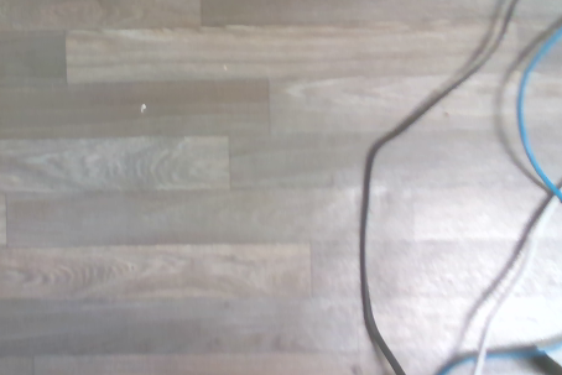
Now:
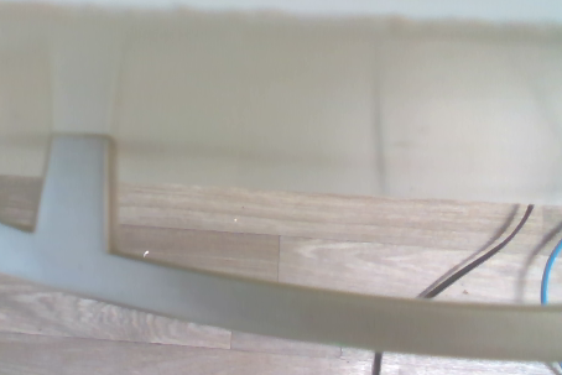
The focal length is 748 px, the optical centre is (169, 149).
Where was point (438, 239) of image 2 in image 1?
[419, 67]
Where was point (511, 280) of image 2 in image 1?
[489, 98]
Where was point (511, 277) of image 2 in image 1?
[489, 96]
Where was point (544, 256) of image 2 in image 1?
[519, 73]
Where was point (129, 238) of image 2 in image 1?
[125, 95]
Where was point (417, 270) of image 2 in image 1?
[400, 98]
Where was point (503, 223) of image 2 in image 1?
[479, 45]
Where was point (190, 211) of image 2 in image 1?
[181, 64]
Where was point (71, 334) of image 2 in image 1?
[80, 189]
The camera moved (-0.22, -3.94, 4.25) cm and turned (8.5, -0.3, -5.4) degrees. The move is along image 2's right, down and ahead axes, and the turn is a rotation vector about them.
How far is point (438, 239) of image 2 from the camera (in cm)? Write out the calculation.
In image 1: (419, 67)
Lens distortion: small
Corrected for the turn = (419, 67) rotated by (-8.5, 0.3, 5.4) degrees = (424, 202)
Disparity in y = 202 - 239 = -37 px
Pixels from centre = 202 - 149 = 53 px
Depth = (focal length · move down - pixels from centre · move ahead) / disparity = (748 · (-3.94) - 53 · 4.25) / (-37) = (-2947.12 - 225.25) / (-37) = -3172.37 / (-37) = 85.7 cm
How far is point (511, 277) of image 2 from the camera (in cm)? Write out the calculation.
In image 1: (489, 96)
Lens distortion: small
Corrected for the turn = (489, 96) rotated by (-8.5, 0.3, 5.4) degrees = (493, 238)
Disparity in y = 238 - 277 = -39 px
Pixels from centre = 238 - 149 = 89 px
Depth = (focal length · move down - pixels from centre · move ahead) / disparity = (748 · (-3.94) - 89 · 4.25) / (-39) = (-2947.12 - 378.25) / (-39) = -3325.37 / (-39) = 85.3 cm
